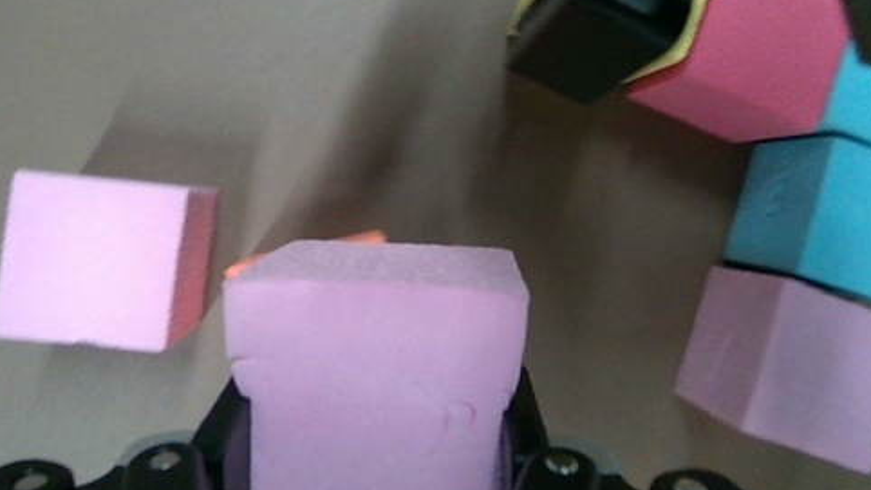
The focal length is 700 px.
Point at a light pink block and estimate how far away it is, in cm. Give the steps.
Position in the image: (790, 362)
Opposite edges: (768, 440), (819, 290)
Apparent size = √((819 − 768)² + (440 − 290)²) = 158 px
Actual size ≈ 6.4 cm
Depth = focal length × actual size / apparent size = 700 × 6.4 / 158 = 28.4 cm
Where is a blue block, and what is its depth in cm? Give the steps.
Position in the image: (842, 214)
Opposite edges: (827, 286), (866, 145)
Apparent size = √((866 − 827)² + (286 − 145)²) = 146 px
Actual size ≈ 6.0 cm
Depth = focal length × actual size / apparent size = 700 × 6.0 / 146 = 28.8 cm
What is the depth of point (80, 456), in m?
0.306
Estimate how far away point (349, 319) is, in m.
0.134
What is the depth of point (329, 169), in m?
0.321
